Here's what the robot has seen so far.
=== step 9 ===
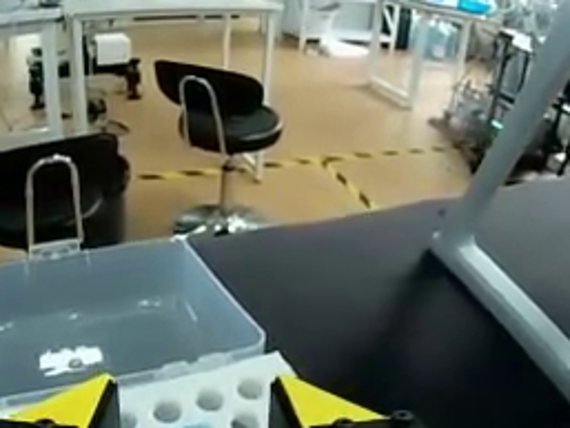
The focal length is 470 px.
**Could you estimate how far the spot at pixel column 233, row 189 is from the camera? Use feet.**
6.3

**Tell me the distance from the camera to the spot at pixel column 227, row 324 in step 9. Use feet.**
0.6

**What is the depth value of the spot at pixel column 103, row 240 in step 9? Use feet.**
4.5

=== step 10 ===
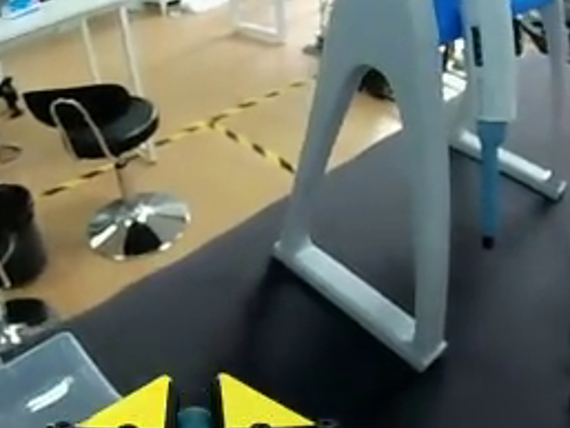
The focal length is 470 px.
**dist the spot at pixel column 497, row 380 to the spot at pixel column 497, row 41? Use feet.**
0.7

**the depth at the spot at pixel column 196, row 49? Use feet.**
10.4

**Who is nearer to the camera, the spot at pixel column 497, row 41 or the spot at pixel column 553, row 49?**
spot at pixel column 497, row 41

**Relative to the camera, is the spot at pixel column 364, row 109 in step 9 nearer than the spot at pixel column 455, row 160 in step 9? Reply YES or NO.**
NO.

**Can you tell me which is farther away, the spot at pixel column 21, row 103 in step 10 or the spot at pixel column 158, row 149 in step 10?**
spot at pixel column 21, row 103 in step 10

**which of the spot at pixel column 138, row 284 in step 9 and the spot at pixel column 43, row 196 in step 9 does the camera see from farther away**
spot at pixel column 43, row 196 in step 9

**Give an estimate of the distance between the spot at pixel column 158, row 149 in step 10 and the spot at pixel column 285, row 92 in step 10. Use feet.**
2.7

